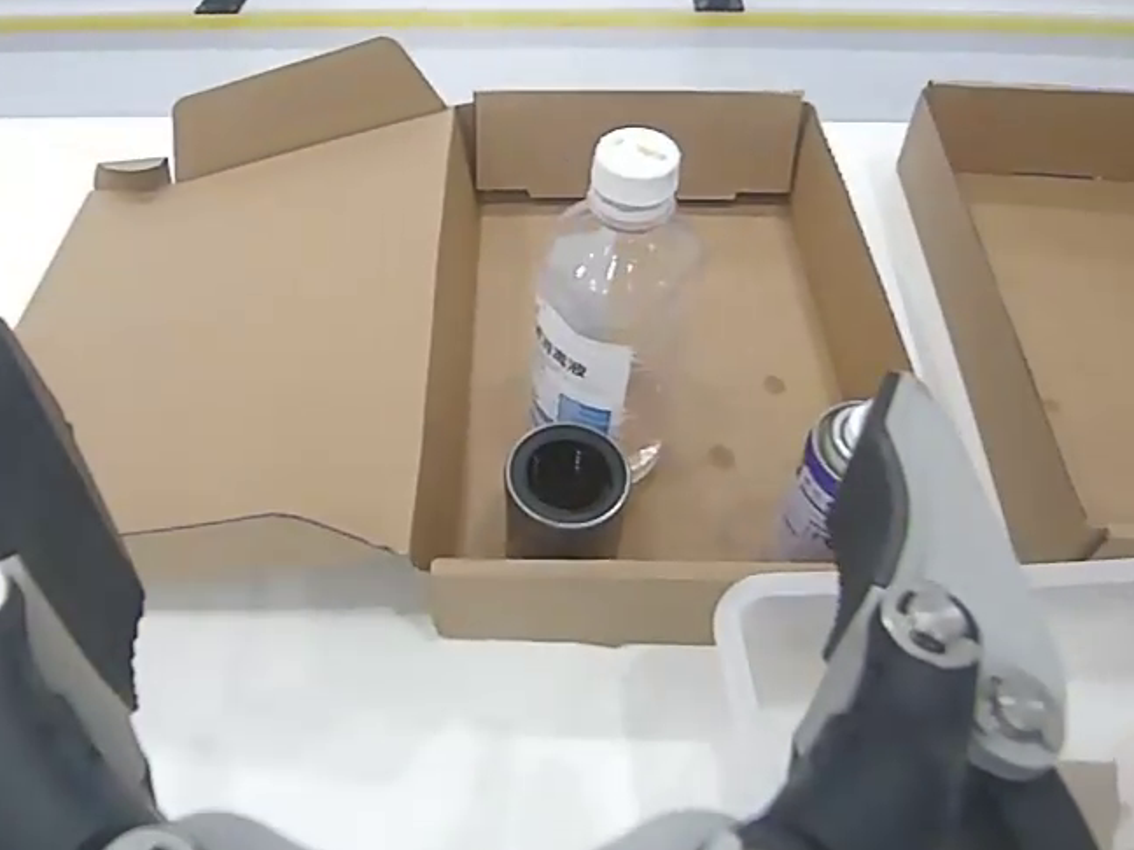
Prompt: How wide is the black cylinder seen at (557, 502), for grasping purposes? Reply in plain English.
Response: I'd put it at 49 mm.

